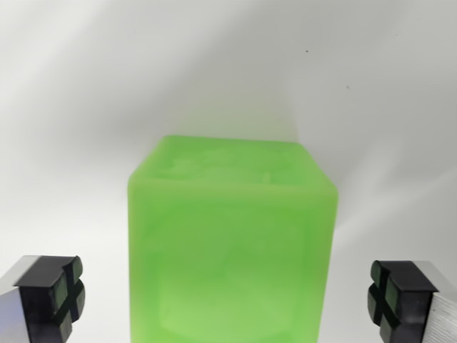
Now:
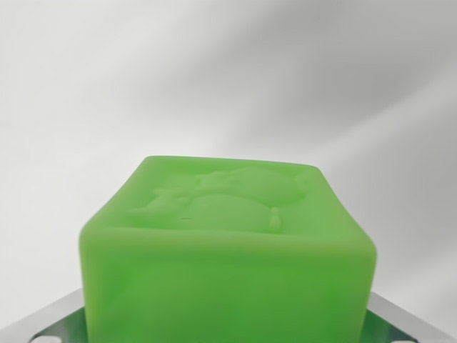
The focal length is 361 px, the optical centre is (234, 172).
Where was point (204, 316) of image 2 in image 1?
moved
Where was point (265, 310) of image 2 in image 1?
moved
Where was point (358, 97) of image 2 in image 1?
[391, 170]
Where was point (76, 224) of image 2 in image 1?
out of view
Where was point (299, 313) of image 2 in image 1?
moved
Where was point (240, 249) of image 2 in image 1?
moved
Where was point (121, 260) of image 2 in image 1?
moved
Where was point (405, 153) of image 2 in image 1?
out of view
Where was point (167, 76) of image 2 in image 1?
[75, 176]
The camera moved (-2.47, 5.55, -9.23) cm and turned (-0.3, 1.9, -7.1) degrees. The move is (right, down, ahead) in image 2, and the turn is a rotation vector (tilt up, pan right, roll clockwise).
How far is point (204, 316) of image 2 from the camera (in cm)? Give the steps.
In image 1: it moved, so can't triangulate
Estimated depth ≈ 7.3 cm
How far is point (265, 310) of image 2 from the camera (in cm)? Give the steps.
In image 1: it moved, so can't triangulate
Estimated depth ≈ 7.3 cm
